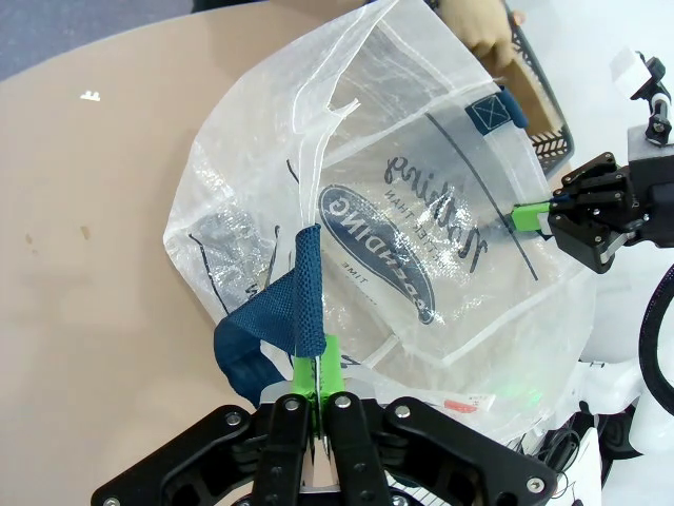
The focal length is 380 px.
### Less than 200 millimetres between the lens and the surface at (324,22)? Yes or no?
no

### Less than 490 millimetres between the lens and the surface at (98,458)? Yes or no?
yes

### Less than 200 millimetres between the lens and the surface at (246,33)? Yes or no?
no

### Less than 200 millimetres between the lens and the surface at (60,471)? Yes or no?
no

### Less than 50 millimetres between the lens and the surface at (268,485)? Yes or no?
no

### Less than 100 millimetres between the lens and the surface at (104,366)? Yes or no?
no

